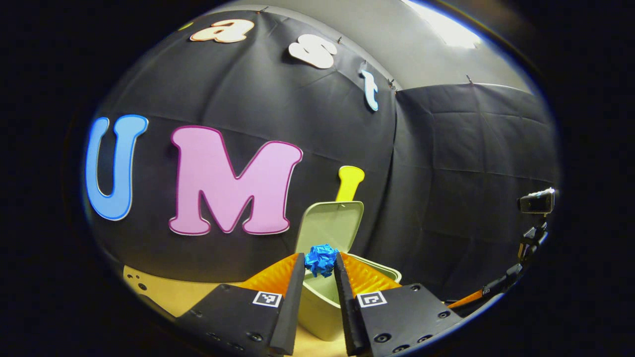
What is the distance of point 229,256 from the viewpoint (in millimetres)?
372

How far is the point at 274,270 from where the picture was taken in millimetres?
98

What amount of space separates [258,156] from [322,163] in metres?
0.221

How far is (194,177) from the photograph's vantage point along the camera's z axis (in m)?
0.286

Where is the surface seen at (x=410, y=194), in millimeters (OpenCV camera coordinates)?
(507, 70, 779)

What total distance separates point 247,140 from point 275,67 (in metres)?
0.289

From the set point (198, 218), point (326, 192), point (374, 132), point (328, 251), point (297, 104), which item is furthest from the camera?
point (374, 132)

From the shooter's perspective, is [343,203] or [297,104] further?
[297,104]

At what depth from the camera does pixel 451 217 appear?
0.583m

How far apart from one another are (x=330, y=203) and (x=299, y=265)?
0.701ft

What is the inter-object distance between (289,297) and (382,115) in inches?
35.25

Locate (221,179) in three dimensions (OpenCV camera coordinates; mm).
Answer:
(-236, -10, 332)

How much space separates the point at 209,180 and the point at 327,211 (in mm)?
286

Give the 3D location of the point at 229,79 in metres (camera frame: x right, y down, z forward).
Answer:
(-0.236, -0.314, 0.285)

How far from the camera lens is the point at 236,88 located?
0.306 m

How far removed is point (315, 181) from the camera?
52.0 centimetres

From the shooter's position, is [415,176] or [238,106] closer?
[238,106]

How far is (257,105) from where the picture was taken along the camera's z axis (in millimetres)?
357

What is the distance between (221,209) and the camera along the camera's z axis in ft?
1.121

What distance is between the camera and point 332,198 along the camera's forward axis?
579 mm

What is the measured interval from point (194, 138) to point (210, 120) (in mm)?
62

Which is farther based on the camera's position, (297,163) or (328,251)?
(297,163)

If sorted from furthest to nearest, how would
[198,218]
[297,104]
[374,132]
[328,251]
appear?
[374,132] → [297,104] → [198,218] → [328,251]
